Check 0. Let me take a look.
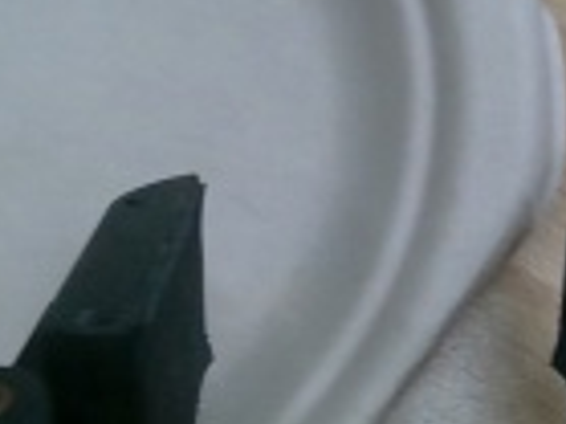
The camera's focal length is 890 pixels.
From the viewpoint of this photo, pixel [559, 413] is 11.3 centimetres away.
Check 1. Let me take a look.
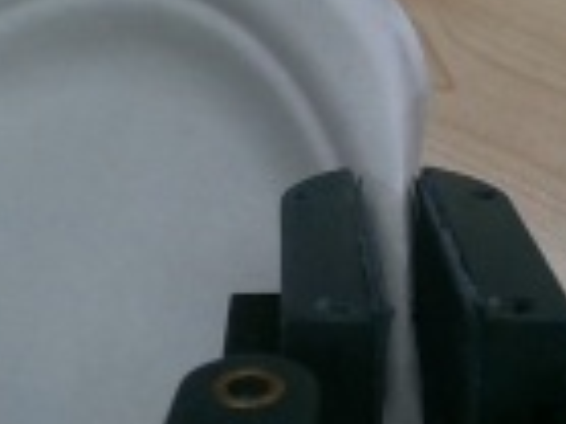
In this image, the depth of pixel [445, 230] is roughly 9.3 centimetres.
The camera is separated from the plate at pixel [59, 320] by 15.5 centimetres.
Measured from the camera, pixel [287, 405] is 7.1 centimetres away.
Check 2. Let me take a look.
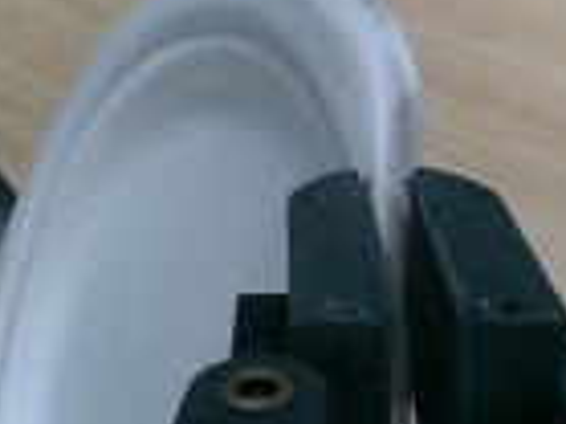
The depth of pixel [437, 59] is 43.8 centimetres.
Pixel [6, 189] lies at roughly 36.5 centimetres from the camera.
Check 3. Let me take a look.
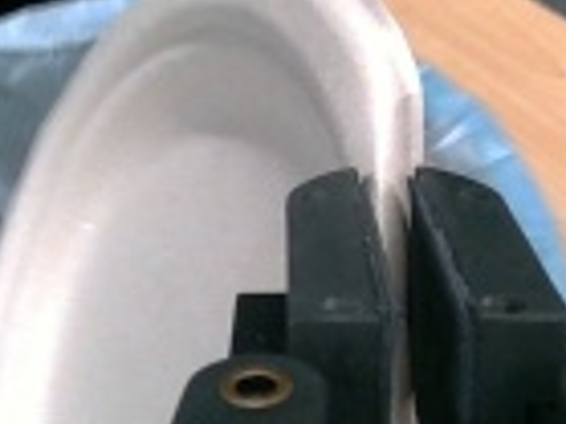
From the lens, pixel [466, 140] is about 20.7 centimetres away.
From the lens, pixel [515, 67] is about 58.2 centimetres away.
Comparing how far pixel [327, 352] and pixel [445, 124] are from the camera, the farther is pixel [445, 124].
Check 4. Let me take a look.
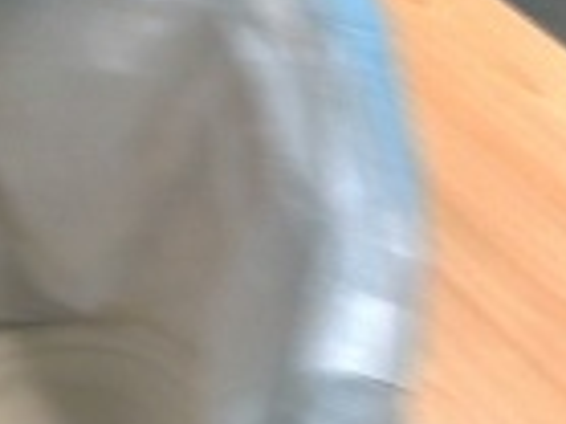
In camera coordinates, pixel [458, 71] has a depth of 51.7 centimetres.
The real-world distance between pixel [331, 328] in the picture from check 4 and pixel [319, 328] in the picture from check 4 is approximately 0.2 centimetres.
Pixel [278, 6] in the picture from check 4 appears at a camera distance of 16.4 centimetres.
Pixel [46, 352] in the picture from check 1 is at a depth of 15.4 centimetres.
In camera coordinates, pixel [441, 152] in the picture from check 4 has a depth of 48.5 centimetres.
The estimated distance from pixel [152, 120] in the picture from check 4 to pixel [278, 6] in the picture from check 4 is 7.9 centimetres.
